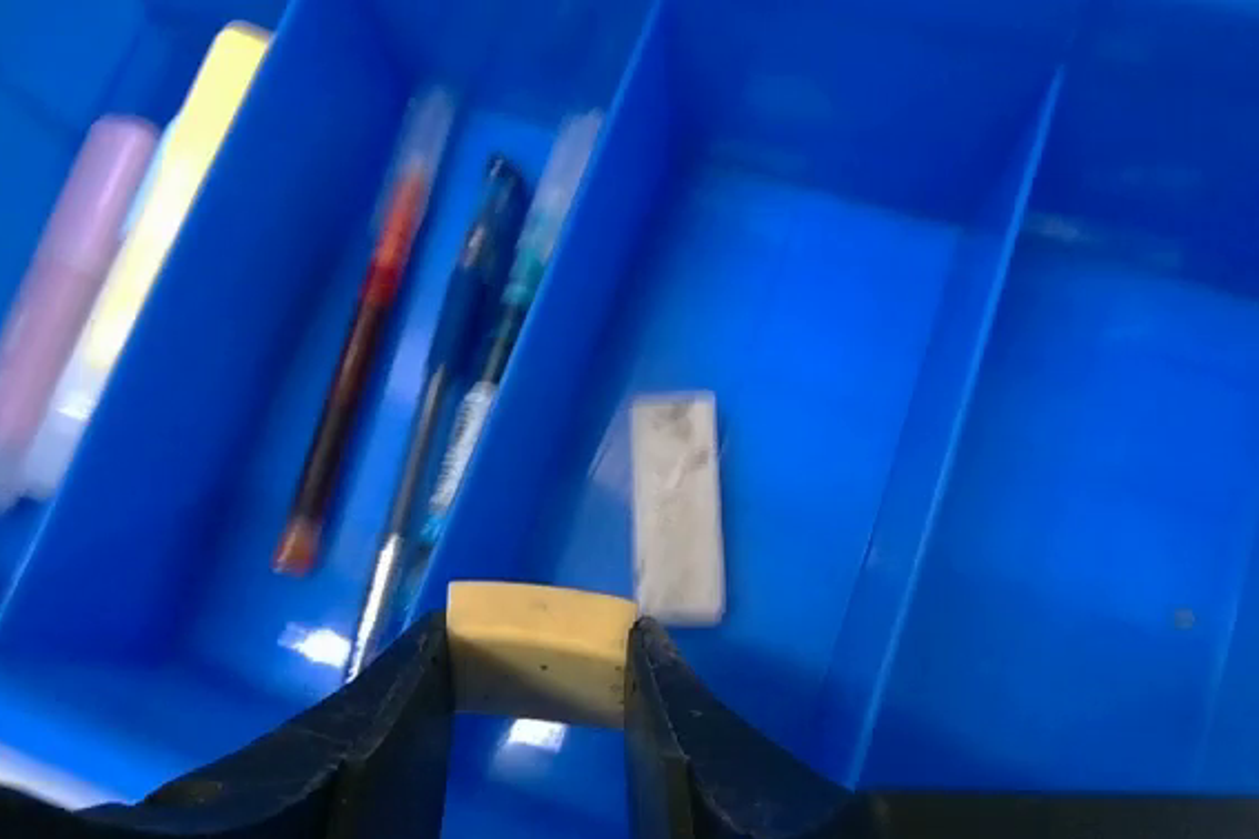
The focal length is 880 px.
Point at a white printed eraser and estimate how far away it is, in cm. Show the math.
Position in the image: (678, 571)
Endpoints: (674, 396), (681, 624)
Apparent span = √((681 - 674)² + (624 - 396)²) = 228 px
Physical span ≈ 5.5 cm
Depth = focal length · physical span / apparent span = 880 · 5.5 / 228 = 21.2 cm
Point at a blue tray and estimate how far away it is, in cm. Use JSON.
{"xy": [944, 238], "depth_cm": 22.5}
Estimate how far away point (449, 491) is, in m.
0.220
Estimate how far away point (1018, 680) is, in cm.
20.0
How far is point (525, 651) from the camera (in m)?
0.136
